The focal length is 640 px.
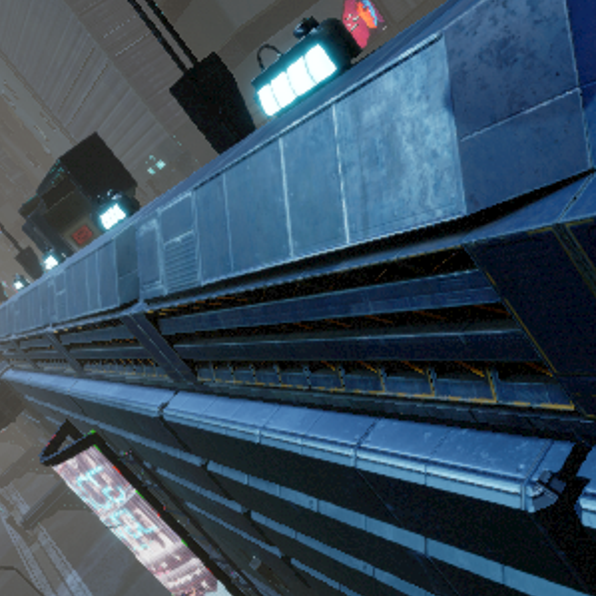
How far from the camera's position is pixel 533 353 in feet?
11.1

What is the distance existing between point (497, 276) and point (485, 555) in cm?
217

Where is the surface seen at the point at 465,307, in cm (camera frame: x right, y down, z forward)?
(94, 5, 378)

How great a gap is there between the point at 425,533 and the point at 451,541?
26cm

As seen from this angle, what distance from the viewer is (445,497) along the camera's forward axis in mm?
4145

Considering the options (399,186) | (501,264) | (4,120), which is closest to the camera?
(501,264)

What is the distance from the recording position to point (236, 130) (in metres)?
7.99

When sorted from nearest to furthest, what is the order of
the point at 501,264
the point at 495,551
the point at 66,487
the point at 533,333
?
the point at 501,264, the point at 533,333, the point at 495,551, the point at 66,487

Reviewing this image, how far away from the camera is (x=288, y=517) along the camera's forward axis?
24.2 feet

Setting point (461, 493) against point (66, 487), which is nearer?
point (461, 493)

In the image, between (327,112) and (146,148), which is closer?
(327,112)

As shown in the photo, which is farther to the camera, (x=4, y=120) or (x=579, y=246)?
(x=4, y=120)

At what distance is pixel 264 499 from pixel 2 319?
48.1ft

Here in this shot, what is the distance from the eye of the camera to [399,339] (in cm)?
410

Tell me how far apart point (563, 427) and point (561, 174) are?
1.45 metres

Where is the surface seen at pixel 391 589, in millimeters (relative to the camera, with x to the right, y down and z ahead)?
(878, 2835, 6486)

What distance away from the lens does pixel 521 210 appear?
300 cm

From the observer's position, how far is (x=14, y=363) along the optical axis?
2185cm

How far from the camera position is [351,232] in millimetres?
3861

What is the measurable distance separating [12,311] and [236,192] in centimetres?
1416

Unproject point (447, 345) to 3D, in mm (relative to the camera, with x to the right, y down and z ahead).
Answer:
(843, 269, 3810)

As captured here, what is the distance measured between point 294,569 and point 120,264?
510cm

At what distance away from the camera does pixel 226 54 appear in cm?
2584
